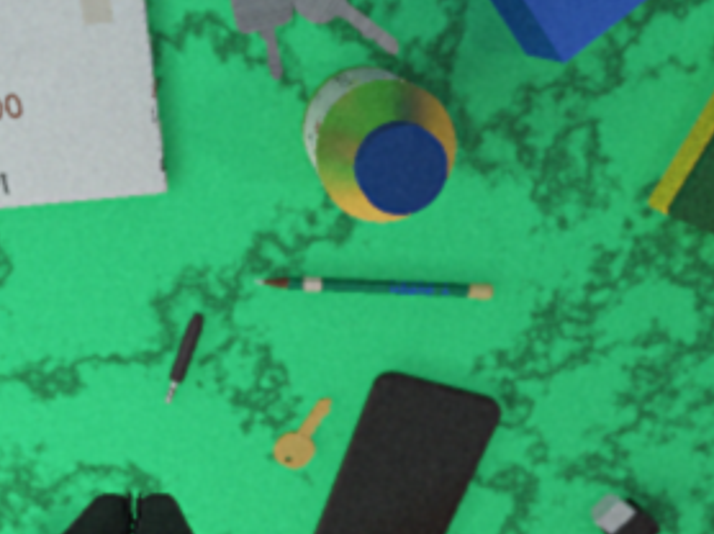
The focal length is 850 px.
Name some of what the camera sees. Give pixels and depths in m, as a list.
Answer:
- bottle [378,142]: 0.293 m
- pencil [381,286]: 0.421 m
- plug [186,353]: 0.415 m
- key [263,6]: 0.380 m

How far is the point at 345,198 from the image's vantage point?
325 millimetres

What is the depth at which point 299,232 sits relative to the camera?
1.359 ft

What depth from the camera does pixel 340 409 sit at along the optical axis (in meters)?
0.445

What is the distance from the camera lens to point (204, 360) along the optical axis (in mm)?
426

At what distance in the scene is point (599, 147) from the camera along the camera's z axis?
423 millimetres
